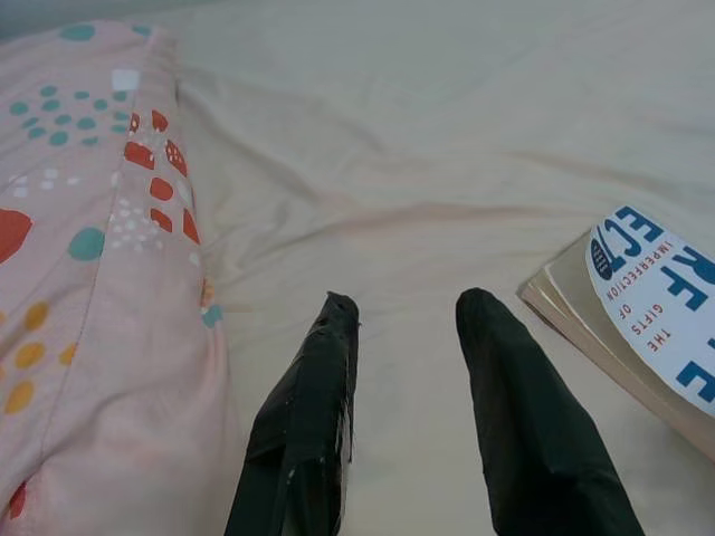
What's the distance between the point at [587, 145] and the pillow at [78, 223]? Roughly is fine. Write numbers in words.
forty-nine centimetres

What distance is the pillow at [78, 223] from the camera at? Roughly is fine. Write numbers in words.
thirty-one centimetres

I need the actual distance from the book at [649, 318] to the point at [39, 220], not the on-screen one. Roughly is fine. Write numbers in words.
forty-four centimetres

